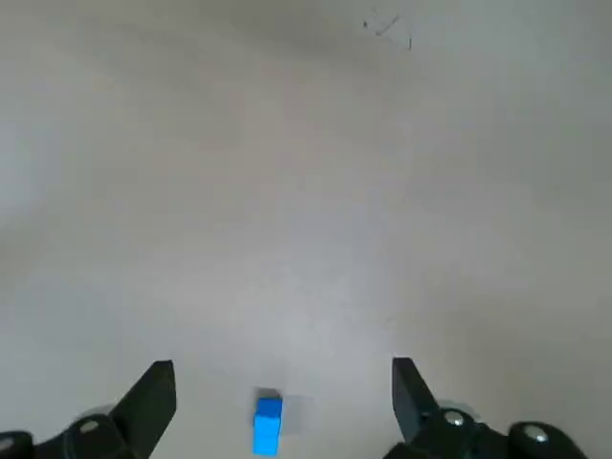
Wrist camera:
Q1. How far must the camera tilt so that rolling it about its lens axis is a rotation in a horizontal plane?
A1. 19 degrees

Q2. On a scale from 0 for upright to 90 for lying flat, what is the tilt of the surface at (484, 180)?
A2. 90 degrees

